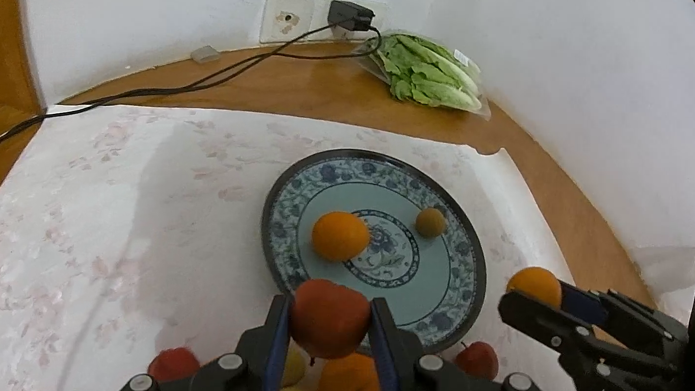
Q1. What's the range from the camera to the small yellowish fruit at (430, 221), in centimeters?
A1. 22.8

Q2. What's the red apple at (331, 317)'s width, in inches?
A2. 1.2

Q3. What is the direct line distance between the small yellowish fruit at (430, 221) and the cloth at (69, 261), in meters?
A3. 0.271

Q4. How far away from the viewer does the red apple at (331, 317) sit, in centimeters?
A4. 10.3

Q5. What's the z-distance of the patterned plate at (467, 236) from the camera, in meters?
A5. 0.237

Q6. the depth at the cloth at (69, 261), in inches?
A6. 5.9

